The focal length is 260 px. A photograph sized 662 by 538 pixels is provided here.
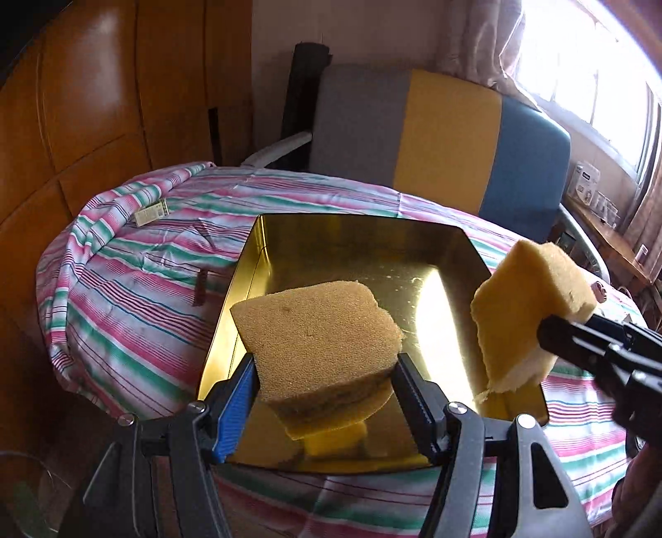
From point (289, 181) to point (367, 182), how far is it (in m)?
0.583

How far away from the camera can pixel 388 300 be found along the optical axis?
0.275 m

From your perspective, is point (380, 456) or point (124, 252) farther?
point (124, 252)

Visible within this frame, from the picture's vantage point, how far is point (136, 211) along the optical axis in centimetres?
37.6

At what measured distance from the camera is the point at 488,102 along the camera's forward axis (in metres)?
0.620

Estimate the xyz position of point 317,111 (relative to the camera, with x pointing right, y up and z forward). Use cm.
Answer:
(-3.1, 74.9, 88.3)

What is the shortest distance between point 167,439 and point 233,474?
5.33 inches

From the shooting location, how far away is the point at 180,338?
23.2 cm

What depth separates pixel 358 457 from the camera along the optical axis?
0.544ft

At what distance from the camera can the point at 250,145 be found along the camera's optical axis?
129.2 cm

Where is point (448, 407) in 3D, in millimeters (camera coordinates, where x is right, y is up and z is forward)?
(42, -40, 73)

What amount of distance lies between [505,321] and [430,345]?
122 millimetres

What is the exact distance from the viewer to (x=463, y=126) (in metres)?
0.708

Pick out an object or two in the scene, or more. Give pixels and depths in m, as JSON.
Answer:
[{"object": "armchair", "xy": [438, 137], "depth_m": 0.769}, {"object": "tan sponge", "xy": [318, 331], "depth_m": 0.120}, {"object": "small flat label", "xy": [151, 212], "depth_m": 0.390}]

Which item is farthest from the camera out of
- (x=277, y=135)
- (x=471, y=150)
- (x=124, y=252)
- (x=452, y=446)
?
(x=277, y=135)

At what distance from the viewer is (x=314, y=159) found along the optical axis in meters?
1.000

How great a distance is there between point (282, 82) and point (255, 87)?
18.0cm

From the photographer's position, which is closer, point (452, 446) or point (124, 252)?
point (452, 446)
